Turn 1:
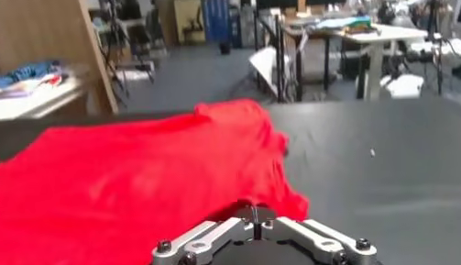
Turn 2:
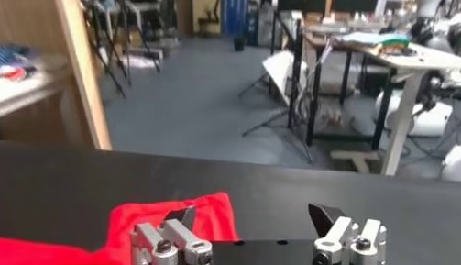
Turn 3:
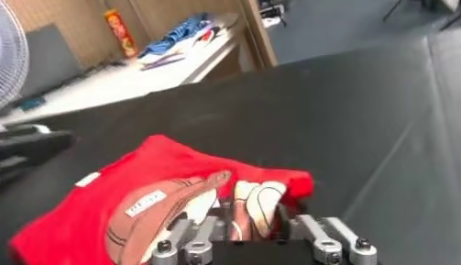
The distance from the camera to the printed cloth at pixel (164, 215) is 24.8 cm.
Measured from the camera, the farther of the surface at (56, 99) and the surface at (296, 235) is the surface at (56, 99).
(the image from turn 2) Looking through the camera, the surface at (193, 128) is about 253.7 cm away.
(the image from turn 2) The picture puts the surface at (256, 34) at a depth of 598.6 cm.
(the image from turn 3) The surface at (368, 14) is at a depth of 306.3 cm.
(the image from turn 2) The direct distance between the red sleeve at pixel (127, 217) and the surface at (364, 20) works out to 358.9 cm.
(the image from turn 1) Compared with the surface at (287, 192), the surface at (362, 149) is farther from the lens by 10.7 cm.
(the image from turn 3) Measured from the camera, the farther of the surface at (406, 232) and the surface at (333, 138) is the surface at (333, 138).
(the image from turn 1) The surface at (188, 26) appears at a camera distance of 687.5 cm.
